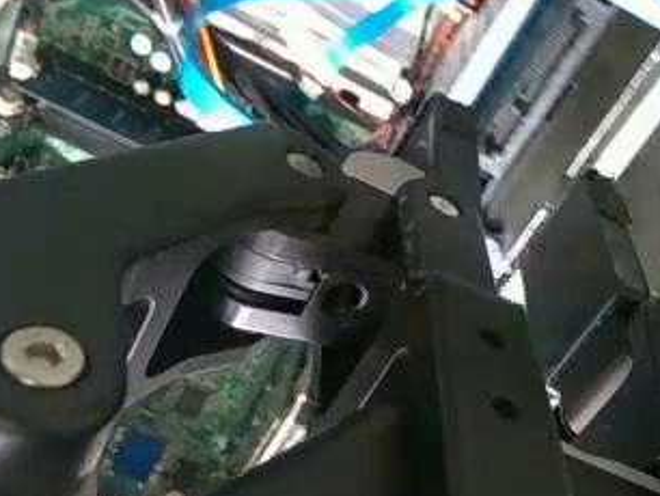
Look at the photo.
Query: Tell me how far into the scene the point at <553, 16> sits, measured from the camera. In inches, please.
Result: I'd estimate 7.4 inches.
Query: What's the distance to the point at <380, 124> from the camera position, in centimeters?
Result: Somewhere near 30.1 centimeters.
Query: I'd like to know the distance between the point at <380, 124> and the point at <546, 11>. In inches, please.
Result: I get 4.6 inches.
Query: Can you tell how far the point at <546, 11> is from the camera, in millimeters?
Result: Estimated at 190 millimeters.
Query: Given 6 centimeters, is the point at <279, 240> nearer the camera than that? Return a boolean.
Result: False
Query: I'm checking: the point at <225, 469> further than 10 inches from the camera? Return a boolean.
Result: True
